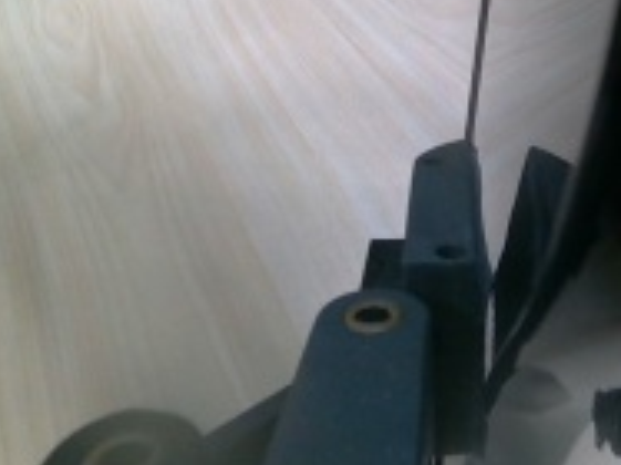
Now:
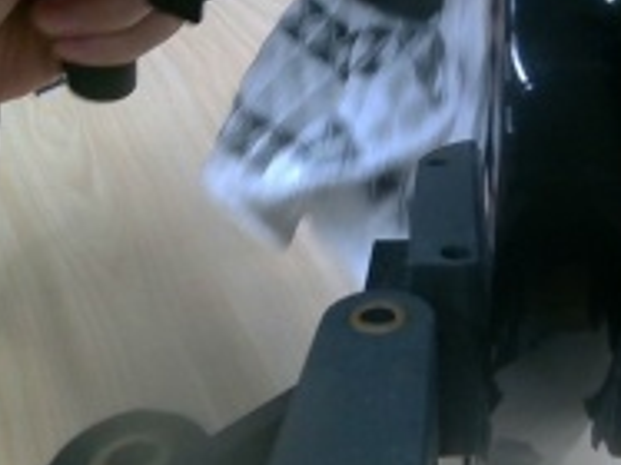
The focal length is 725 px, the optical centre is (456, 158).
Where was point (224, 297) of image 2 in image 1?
[241, 222]
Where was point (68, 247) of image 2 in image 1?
[70, 157]
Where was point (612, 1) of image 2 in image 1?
moved
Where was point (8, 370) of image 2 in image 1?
out of view
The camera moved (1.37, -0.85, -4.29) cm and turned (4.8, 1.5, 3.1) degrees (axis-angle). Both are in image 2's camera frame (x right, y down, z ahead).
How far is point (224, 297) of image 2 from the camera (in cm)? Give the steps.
Match in image 1: (241, 222)
Lens distortion: small
With the camera's turn undone = (241, 222) rotated by (-4.8, -1.5, -3.1) degrees = (223, 297)
Shift in x = 223 - 224 = -1 px, too small to triangulate
Depth ≈ 31.7 cm
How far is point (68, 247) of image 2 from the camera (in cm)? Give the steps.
Match in image 1: (70, 157)
Lens distortion: small
With the camera's turn undone = (70, 157) rotated by (-4.8, -1.5, -3.1) degrees = (46, 240)
Shift in x = 46 - 68 = -22 px
Pixels from centre = 46 - 456 = -410 px
Depth = (focal length · move right - pixels from centre · move ahead) / shift = (725 · 1.37 - (-410) · (-4.29)) / (-22) = (993.25 - 1758.9) / (-22) = -765.65 / (-22) = 34.8 cm
